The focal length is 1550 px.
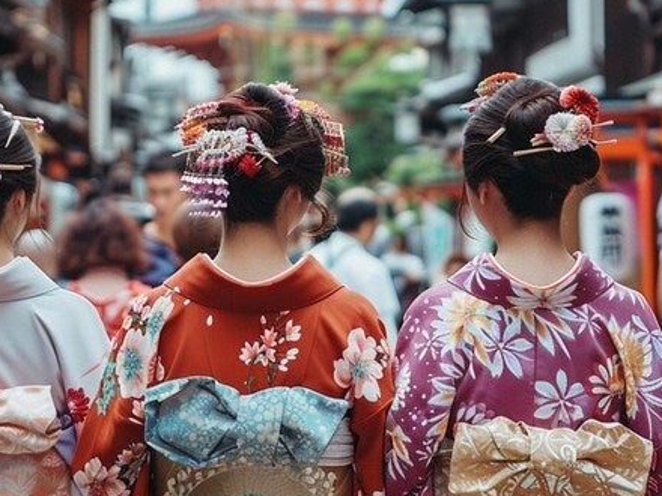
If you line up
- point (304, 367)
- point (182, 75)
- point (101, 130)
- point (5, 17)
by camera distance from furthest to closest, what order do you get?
point (182, 75)
point (101, 130)
point (5, 17)
point (304, 367)

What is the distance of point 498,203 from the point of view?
3878mm

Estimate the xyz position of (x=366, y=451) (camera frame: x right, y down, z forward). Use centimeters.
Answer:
(9, 50, 379)

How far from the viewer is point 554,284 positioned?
375cm

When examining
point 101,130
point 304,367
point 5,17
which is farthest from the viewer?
point 101,130

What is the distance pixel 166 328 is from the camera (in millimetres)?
3794

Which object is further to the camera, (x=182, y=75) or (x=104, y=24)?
(x=182, y=75)

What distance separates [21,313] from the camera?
4.00m

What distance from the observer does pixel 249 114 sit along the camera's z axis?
3788 mm

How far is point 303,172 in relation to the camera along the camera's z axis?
12.5ft

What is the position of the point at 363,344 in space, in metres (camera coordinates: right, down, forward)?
(0.08, 0.24, 3.78)

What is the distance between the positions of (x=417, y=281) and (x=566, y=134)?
9.92m

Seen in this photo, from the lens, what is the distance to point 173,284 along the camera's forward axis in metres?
3.83

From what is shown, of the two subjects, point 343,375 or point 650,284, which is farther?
point 650,284

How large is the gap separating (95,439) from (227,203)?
67 cm

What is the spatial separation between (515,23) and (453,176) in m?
3.36

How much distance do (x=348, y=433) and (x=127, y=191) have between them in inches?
275

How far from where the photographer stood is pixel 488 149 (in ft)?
12.6

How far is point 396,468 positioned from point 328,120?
889 millimetres

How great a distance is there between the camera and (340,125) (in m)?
3.92

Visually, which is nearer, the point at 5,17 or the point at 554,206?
the point at 554,206

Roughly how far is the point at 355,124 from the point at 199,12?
1878cm

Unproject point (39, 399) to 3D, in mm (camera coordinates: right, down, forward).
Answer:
(-739, 384, 3909)
